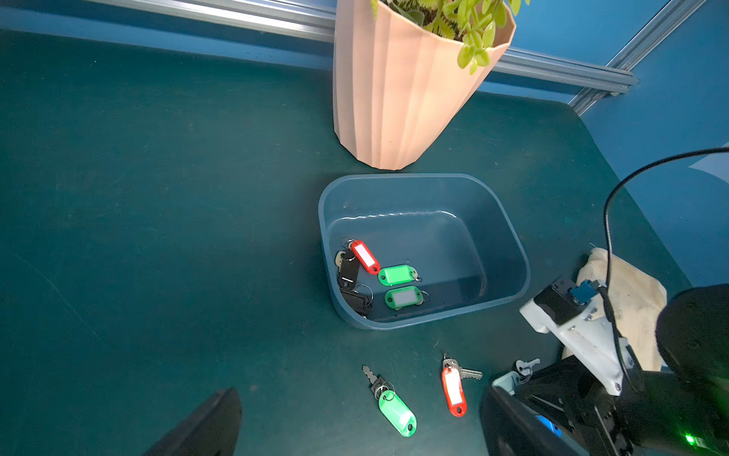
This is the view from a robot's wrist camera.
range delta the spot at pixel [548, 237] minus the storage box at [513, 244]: 0.097 metres.
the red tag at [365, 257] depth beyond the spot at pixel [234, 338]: 0.056 metres.
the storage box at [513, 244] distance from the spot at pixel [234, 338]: 0.331 metres.
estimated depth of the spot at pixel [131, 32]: 0.341 metres.
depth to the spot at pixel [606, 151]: 0.584 metres.
